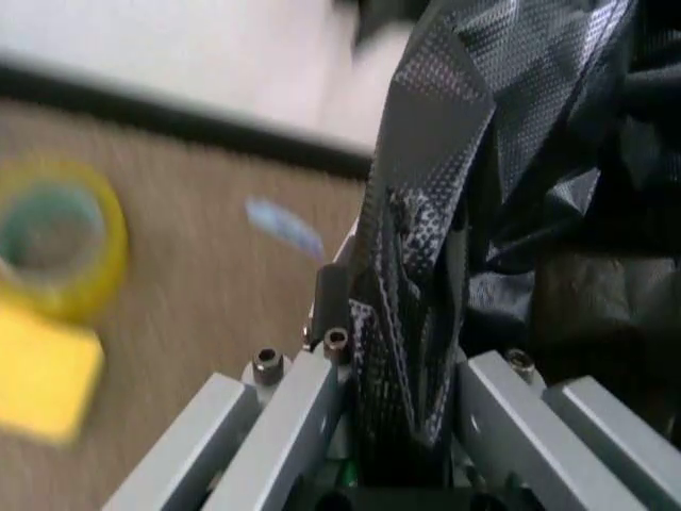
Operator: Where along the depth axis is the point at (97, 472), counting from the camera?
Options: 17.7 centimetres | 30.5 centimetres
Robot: 30.5 centimetres
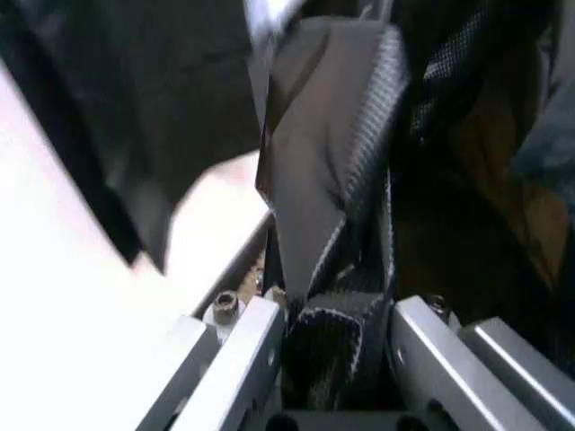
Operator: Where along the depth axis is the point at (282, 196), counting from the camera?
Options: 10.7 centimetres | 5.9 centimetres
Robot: 10.7 centimetres
